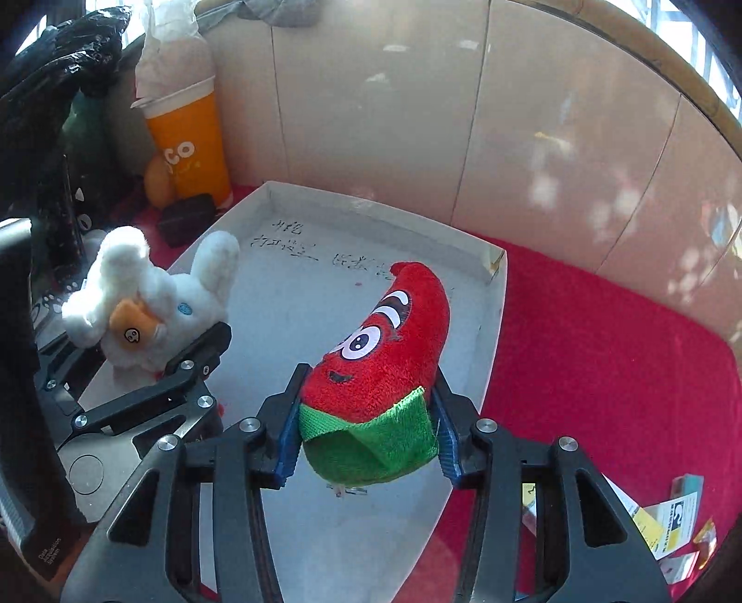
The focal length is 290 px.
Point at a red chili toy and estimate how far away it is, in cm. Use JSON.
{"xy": [380, 367], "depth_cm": 9.2}
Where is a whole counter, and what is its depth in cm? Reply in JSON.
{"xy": [603, 348], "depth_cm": 20.5}
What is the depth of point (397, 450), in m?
0.08
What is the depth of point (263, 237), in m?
0.28
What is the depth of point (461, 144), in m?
0.23
